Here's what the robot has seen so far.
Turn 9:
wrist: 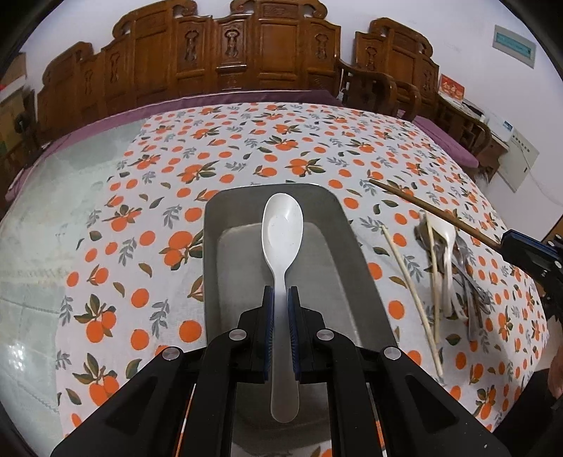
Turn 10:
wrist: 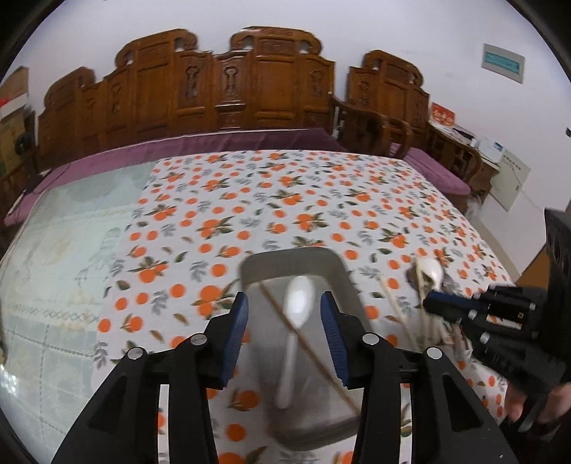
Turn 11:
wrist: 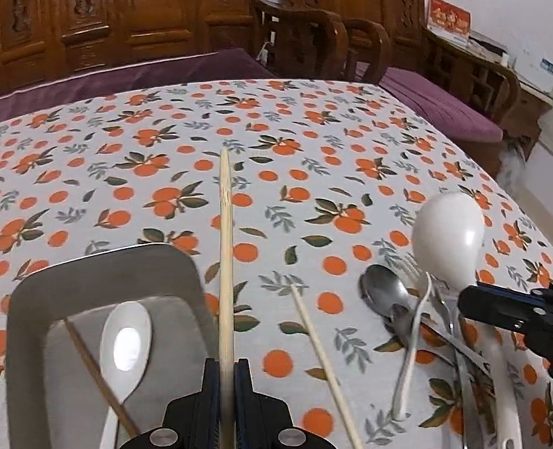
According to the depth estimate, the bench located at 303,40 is 84 cm from the camera.
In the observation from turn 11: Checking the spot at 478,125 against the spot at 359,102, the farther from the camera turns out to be the spot at 478,125.
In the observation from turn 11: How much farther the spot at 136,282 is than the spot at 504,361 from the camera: 7 cm.
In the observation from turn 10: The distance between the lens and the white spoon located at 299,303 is 25 cm.
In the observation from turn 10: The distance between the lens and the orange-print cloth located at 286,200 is 42 cm.
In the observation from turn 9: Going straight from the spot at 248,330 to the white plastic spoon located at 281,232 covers 9 cm.
